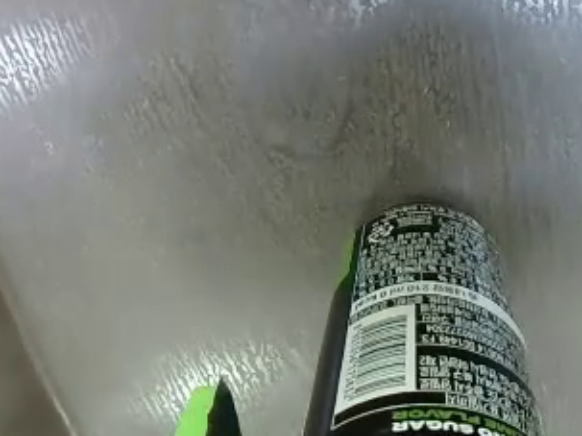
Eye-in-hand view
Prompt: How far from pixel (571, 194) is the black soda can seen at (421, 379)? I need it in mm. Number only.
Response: 108

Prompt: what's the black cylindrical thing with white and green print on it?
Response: it's a drink can, labelled as having no sugar.

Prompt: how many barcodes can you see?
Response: there's just one barcode.

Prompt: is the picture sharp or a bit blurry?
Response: a bit blurry and low-res

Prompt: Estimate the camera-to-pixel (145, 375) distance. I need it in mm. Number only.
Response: 263

